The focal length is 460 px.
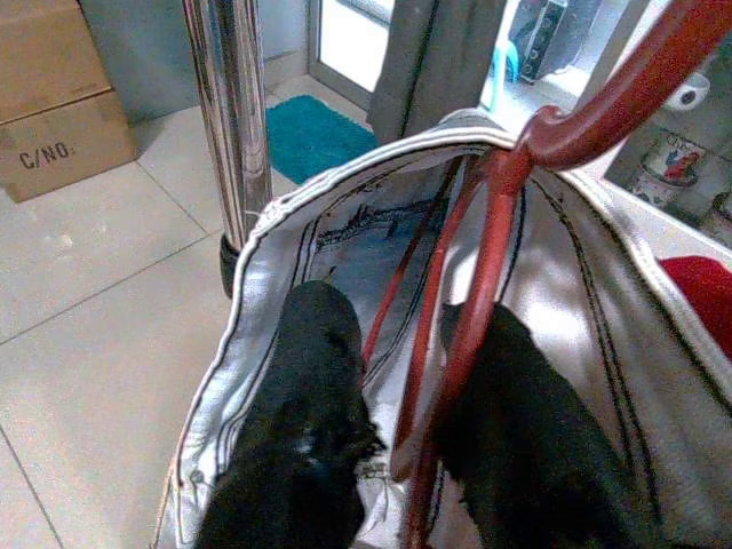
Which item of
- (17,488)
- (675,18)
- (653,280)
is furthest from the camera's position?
(17,488)

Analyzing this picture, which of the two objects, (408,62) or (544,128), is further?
(408,62)

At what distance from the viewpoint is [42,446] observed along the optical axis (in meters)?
0.805

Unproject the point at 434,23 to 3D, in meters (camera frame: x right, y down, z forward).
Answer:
(0.142, -0.522, 0.976)

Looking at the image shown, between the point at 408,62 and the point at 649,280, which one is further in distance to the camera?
the point at 408,62

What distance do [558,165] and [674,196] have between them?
0.810 metres

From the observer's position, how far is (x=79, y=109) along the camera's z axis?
1064 mm

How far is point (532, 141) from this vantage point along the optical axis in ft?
0.223

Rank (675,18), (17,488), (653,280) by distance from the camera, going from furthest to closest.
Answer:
1. (17,488)
2. (653,280)
3. (675,18)

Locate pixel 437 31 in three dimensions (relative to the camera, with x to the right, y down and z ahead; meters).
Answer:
(0.149, -0.506, 0.979)

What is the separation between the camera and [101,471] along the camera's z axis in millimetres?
790

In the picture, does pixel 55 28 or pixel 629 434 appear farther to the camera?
pixel 55 28

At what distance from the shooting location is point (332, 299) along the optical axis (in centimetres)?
8.4

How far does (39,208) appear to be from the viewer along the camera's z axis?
1110 millimetres

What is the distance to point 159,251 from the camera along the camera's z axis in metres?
1.060

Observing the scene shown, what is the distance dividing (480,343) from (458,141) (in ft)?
0.145

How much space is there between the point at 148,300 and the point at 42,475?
357mm

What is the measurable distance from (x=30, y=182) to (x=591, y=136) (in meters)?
1.345

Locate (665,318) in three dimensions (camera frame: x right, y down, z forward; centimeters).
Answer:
(5.2, 0.9, 8.0)

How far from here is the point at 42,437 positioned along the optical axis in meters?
0.813

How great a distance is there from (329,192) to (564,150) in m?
0.061

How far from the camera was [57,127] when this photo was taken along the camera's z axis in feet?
3.479

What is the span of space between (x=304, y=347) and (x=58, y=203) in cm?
130.4
